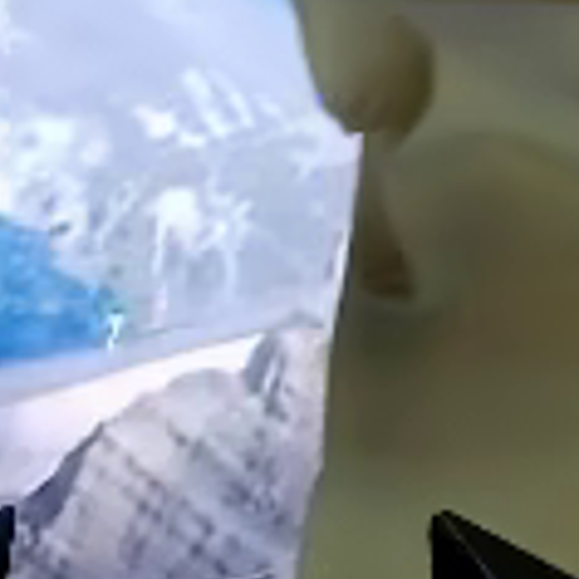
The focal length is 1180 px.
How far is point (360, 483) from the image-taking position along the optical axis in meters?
0.307

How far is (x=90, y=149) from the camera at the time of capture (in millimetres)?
284

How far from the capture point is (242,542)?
0.310m

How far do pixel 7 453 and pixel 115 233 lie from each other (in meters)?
0.063

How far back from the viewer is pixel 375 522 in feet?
1.009

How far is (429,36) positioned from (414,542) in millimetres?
127

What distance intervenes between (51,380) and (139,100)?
0.239 ft

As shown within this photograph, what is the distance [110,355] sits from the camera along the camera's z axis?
0.295 meters

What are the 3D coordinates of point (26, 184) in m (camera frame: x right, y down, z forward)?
(-0.063, -0.026, 0.283)

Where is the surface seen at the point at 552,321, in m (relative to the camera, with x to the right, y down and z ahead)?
(0.064, 0.008, 0.295)

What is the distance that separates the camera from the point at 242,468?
0.307 m

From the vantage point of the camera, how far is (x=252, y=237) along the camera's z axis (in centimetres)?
29.6

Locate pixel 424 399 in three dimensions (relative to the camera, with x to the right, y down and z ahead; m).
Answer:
(0.034, 0.028, 0.301)

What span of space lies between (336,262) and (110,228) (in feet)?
0.189

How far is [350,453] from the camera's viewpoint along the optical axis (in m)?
0.306

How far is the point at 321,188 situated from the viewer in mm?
296

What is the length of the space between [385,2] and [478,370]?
9.3 cm

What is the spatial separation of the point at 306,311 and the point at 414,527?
63mm
